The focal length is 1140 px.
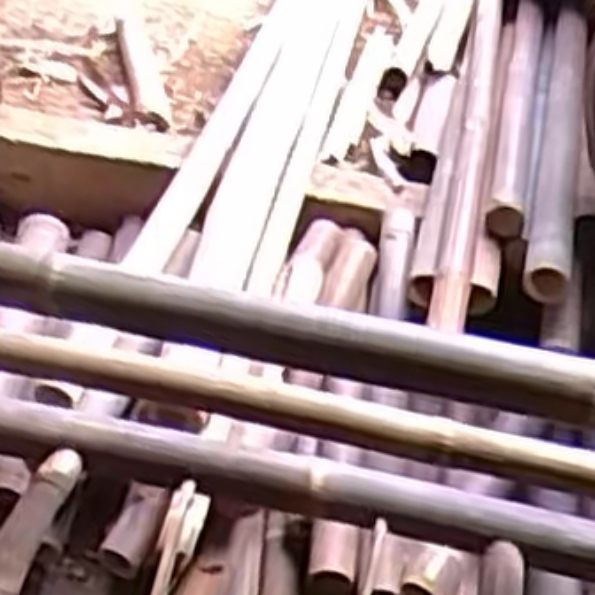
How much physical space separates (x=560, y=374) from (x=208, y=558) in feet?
1.847

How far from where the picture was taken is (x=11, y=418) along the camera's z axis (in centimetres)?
136.5

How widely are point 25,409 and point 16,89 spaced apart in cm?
82.5

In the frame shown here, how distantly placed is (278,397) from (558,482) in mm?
314

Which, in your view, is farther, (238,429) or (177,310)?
(238,429)

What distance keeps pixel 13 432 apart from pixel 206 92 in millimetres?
921

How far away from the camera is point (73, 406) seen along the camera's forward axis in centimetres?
137.1

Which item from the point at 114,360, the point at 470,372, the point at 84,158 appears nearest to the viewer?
the point at 470,372

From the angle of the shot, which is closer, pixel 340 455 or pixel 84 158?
pixel 340 455

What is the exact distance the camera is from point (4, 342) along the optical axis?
1.284 metres

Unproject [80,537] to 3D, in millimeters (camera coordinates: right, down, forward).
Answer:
(-290, 319, 1576)

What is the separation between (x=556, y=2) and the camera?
2200mm

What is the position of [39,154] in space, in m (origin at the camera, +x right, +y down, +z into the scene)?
(-0.438, -0.243, 1.944)

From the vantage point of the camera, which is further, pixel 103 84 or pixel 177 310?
pixel 103 84

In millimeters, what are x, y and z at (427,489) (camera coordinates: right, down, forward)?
(151, 221, 1341)

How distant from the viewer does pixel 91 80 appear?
2057mm

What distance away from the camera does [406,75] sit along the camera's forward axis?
85.10 inches

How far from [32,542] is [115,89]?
3.325 ft

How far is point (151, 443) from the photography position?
4.463ft

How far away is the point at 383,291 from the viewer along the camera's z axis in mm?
1730

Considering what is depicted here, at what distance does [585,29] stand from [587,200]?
0.467m

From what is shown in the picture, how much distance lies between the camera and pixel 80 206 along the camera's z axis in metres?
1.928

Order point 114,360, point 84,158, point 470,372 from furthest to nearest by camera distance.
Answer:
point 84,158
point 114,360
point 470,372
